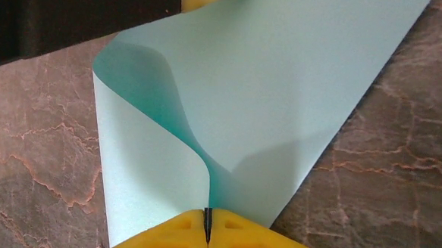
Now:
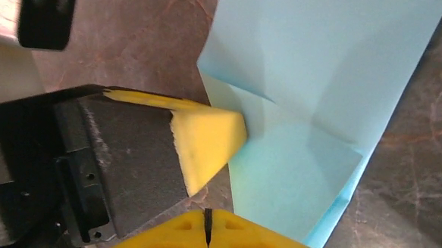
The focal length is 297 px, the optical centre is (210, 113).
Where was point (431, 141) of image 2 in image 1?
[330, 171]
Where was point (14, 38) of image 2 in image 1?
out of view
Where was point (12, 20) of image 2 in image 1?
out of view
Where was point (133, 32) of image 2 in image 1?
out of view
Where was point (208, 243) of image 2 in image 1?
on the gripper
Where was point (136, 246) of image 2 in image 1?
on the gripper
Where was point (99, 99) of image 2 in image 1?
moved
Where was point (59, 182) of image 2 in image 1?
out of view
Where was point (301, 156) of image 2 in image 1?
[197, 167]
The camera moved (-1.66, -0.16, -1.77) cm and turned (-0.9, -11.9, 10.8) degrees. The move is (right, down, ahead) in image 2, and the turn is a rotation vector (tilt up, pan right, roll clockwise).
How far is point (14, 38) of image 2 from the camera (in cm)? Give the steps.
Match in image 1: out of view, so can't triangulate
Estimated depth ≈ 10.7 cm
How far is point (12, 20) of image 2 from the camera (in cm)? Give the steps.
Match in image 1: out of view, so can't triangulate
Estimated depth ≈ 10.6 cm
